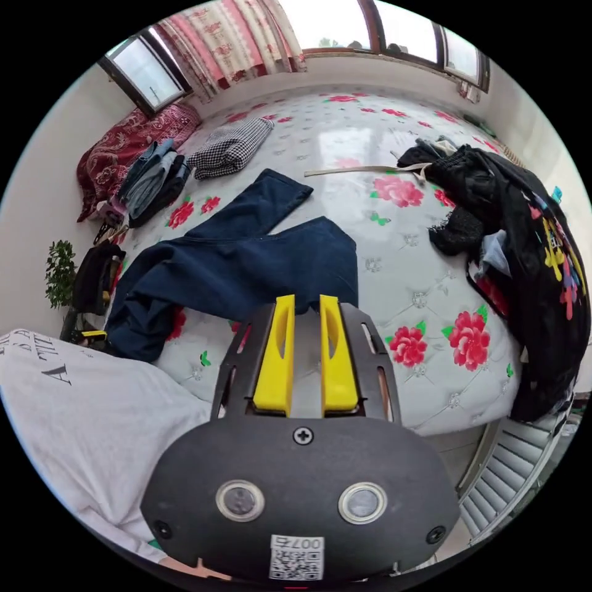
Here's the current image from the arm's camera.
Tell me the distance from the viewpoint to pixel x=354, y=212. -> 16.6 in
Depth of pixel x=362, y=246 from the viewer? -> 15.5 in
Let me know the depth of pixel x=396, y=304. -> 13.6 in
